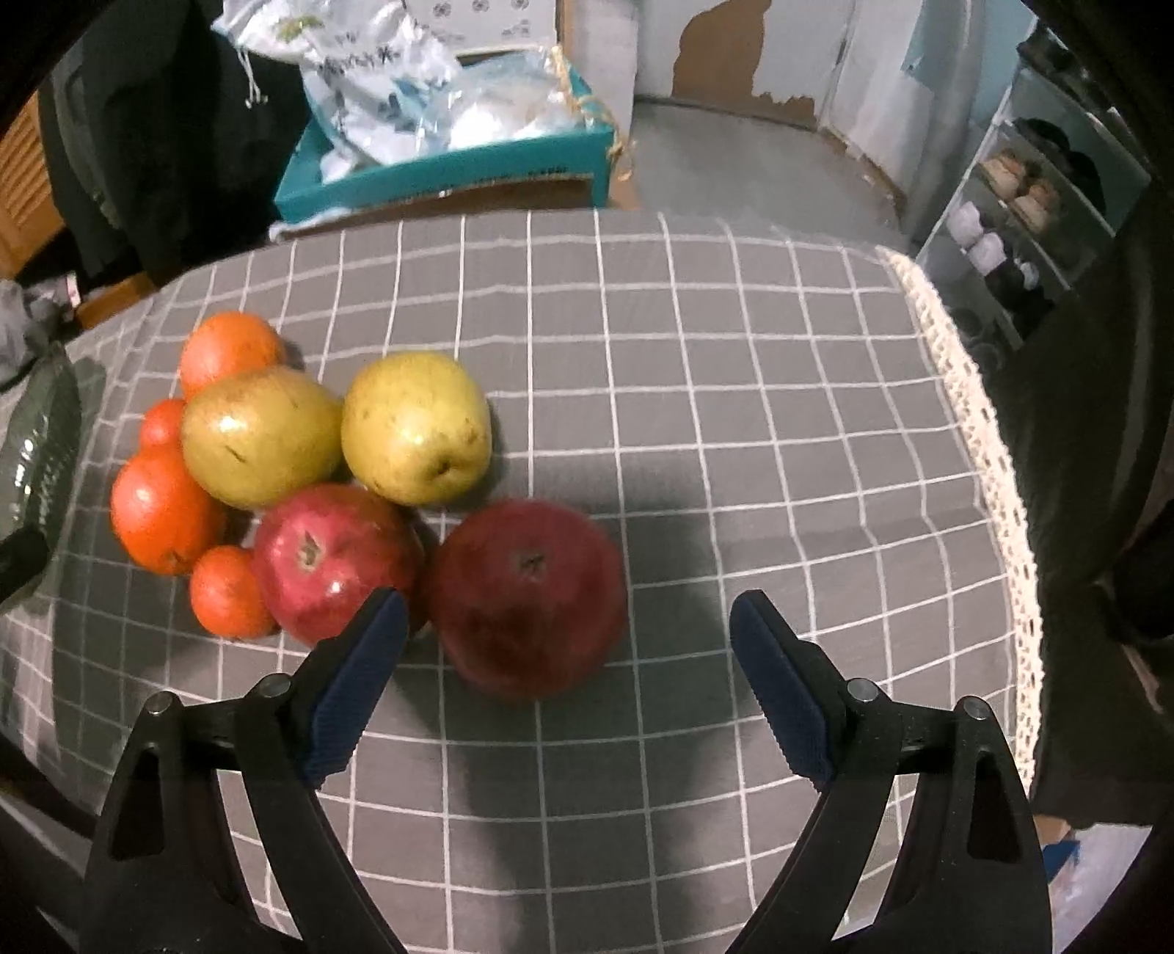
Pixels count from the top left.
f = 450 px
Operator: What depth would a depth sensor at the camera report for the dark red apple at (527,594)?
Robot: Roughly 12.9 centimeters.
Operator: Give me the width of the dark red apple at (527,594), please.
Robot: Just about 6.4 centimeters.
